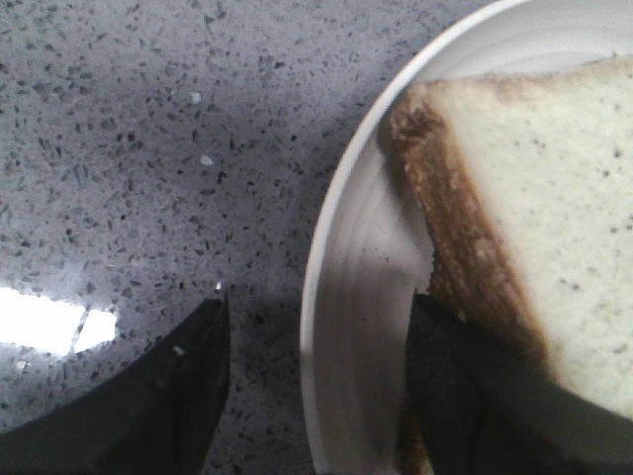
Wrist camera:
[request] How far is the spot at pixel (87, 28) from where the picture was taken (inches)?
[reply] 5.1 in
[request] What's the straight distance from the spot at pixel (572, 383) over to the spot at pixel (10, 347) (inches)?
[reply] 5.0 in
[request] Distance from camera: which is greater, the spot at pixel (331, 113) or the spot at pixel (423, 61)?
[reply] the spot at pixel (331, 113)
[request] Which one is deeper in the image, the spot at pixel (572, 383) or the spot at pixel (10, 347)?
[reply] the spot at pixel (10, 347)
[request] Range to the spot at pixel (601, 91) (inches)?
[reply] 4.9 in
